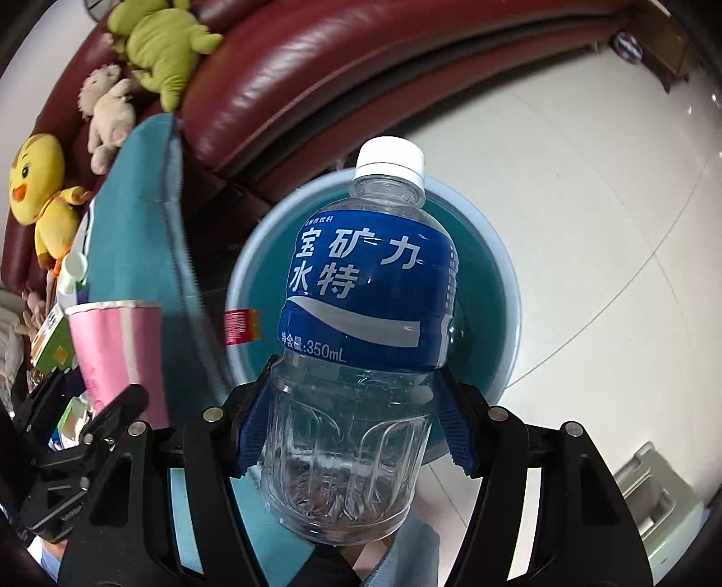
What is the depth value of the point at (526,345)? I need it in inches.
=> 20.2
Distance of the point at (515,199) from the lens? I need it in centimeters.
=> 56.5
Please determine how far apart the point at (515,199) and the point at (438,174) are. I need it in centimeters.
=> 20.4
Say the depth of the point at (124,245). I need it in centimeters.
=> 21.2
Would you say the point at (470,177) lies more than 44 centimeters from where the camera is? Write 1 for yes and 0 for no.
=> 1
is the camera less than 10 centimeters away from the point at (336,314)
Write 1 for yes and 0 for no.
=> 1
